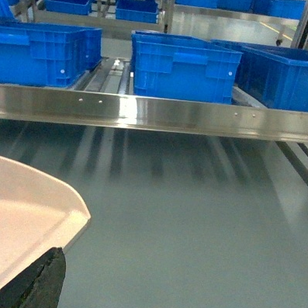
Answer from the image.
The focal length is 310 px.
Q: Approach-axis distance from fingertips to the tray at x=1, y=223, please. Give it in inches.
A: 5.7 inches
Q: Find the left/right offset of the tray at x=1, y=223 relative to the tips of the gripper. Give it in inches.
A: 6.0 inches to the left
